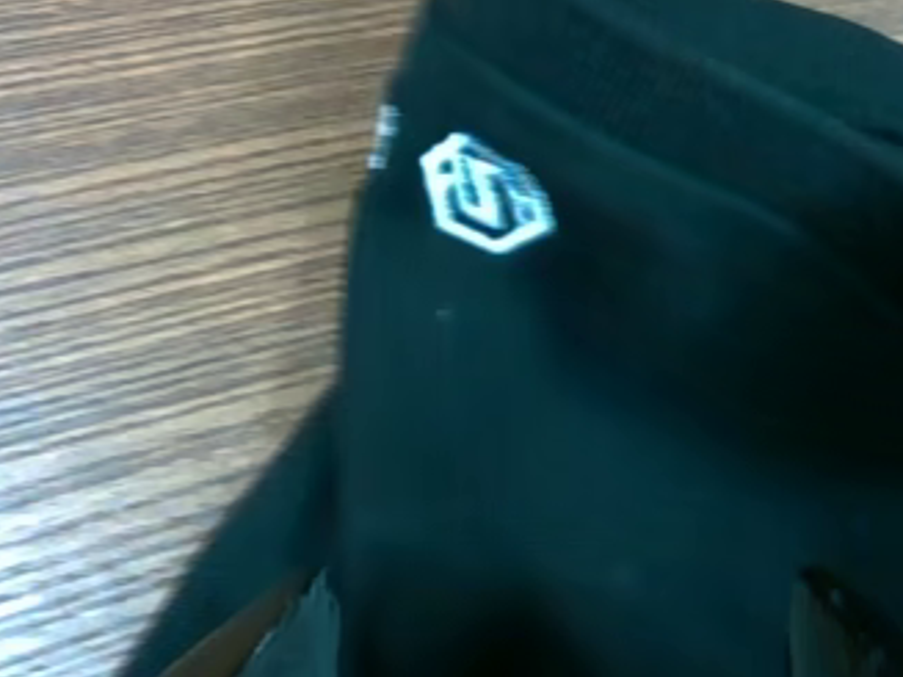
| tool tip to the small white logo near (487, 200) along axis | 0.06 meters |
| the small white logo near (487, 200) horizontal side vs hand | Left |
